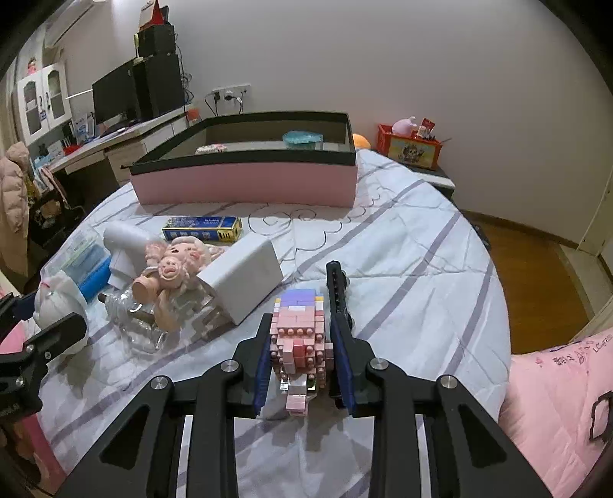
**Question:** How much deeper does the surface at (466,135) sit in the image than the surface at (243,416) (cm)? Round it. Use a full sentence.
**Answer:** The surface at (466,135) is farther from the camera than the surface at (243,416) by 98 centimetres.

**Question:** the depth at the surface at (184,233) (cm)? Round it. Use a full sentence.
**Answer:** Looking through the camera, the surface at (184,233) is about 21 centimetres away.

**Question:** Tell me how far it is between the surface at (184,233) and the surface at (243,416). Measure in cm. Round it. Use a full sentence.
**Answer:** The surface at (184,233) and the surface at (243,416) are 19 centimetres apart.

